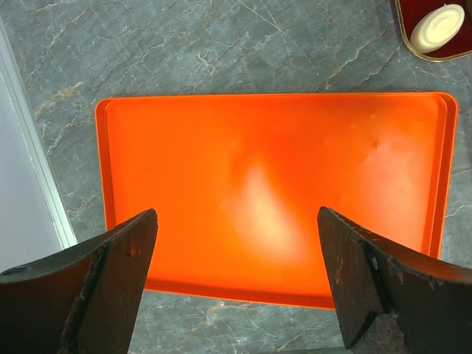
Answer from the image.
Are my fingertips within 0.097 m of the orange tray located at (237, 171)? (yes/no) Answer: No.
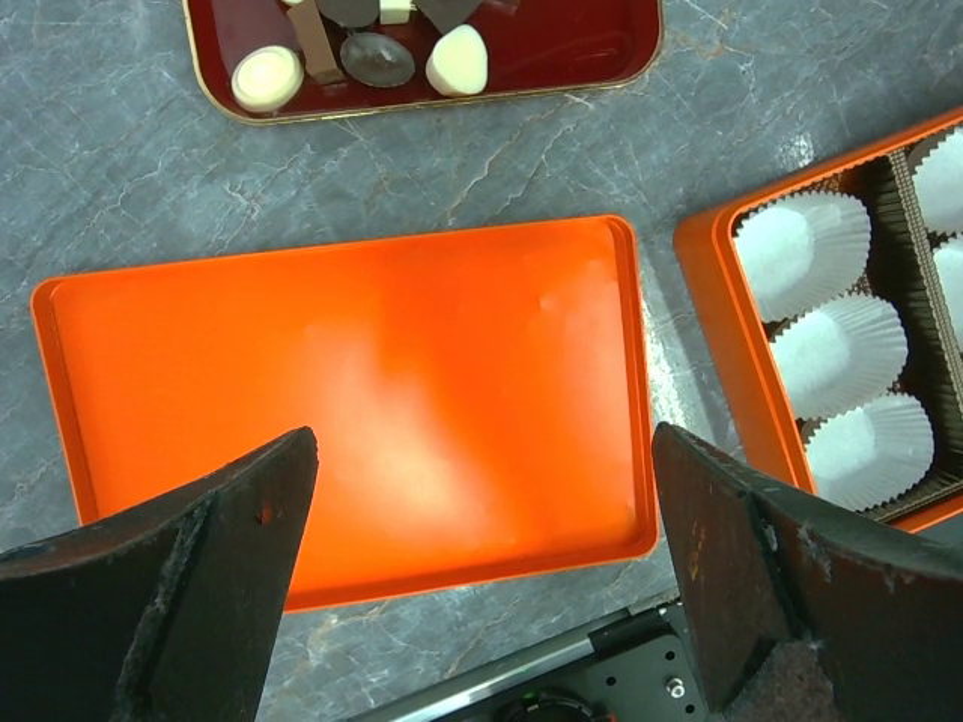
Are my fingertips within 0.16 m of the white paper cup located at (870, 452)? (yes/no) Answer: No.
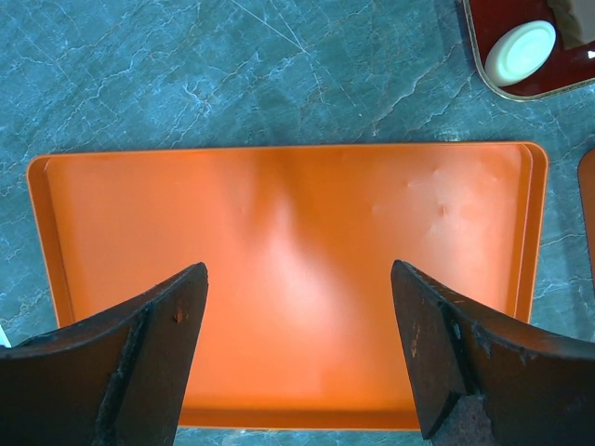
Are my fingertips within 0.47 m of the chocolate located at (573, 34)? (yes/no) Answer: Yes.
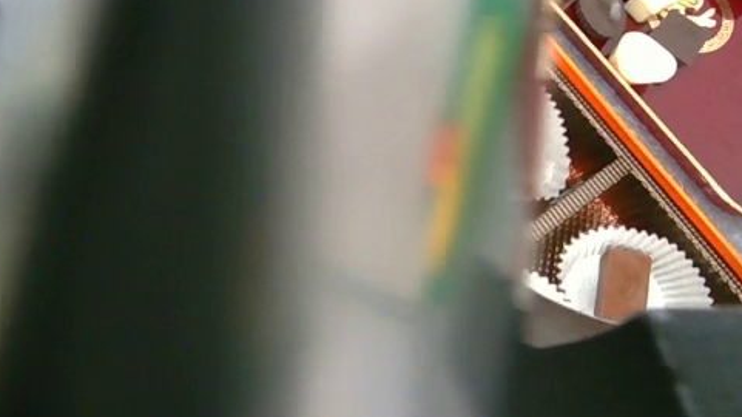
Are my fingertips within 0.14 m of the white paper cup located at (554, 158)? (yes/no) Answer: No.
